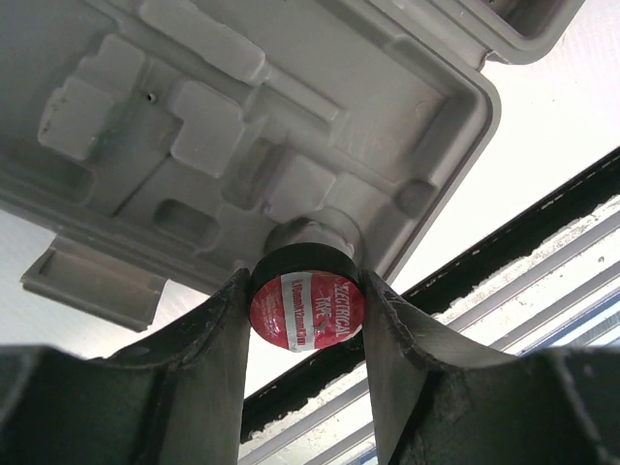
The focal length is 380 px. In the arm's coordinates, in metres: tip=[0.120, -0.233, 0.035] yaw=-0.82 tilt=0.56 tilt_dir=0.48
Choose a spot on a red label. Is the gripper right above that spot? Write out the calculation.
Red label: pixel (308, 310)
Where the gripper would land: (307, 280)
Offset right in the picture ≈ -0.003 m
Offset up in the picture ≈ -0.003 m
Picture right, in the arm's axes = (cos(yaw), sin(yaw)) = (cos(-0.82), sin(-0.82)) = (0.682, -0.731)
Picture up, in the arm's axes = (-sin(yaw), cos(yaw)) = (0.731, 0.682)
Move = offset right × picture right + offset up × picture up = -0.003 × (0.682, -0.731) + (-0.003) × (0.731, 0.682) = (-0.004, 0.000) m
Target = tip + move = (0.120, -0.233) + (-0.004, 0.000) = (0.116, -0.233) m
Distance to move = √((-0.004)² + 0.000²) = 0.004 m
Lined up (within 0.02 m)? 0.004 < 0.02, so yes
